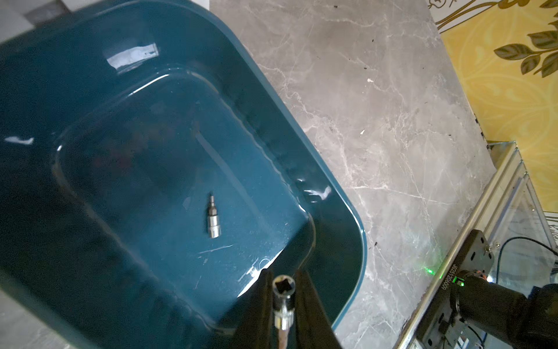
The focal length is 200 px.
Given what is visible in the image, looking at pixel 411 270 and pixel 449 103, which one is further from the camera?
pixel 449 103

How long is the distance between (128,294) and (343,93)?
27.5 cm

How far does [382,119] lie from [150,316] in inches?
12.29

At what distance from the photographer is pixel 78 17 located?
100 mm

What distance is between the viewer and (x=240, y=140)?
19.1 centimetres

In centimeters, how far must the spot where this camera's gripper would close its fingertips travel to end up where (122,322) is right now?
10.3

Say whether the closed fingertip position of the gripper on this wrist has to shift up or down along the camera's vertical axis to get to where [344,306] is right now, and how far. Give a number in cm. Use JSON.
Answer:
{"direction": "down", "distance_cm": 5.1}

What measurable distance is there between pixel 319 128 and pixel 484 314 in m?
0.318

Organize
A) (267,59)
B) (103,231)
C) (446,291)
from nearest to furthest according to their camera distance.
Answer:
1. (103,231)
2. (267,59)
3. (446,291)

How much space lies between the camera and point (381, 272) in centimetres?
25.9

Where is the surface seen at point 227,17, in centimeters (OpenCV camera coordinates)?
(-5.3, -14.4, 19.7)

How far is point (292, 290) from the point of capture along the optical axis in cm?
8.2

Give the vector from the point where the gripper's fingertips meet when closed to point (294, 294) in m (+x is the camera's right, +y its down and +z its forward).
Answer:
(0.006, -0.003, -0.016)

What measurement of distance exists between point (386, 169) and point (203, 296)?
25.8 centimetres

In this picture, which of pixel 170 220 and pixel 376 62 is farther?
pixel 376 62

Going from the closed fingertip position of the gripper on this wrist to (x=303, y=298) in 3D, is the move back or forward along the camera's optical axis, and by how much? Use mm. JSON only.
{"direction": "back", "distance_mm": 22}

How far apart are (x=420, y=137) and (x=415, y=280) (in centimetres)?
19.9

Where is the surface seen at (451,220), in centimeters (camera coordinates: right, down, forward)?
(28.2, 7.9, 32.0)

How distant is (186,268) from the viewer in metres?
0.170

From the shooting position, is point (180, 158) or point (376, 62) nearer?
point (180, 158)

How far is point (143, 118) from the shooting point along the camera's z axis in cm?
16.2

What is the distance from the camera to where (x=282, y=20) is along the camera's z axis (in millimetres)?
219

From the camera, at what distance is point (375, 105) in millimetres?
266

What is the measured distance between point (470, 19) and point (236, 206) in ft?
1.643

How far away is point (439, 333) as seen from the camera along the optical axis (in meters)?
0.278

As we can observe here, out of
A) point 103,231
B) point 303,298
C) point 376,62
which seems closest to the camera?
point 303,298

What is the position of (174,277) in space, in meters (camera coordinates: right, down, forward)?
(-0.091, 0.087, 0.166)
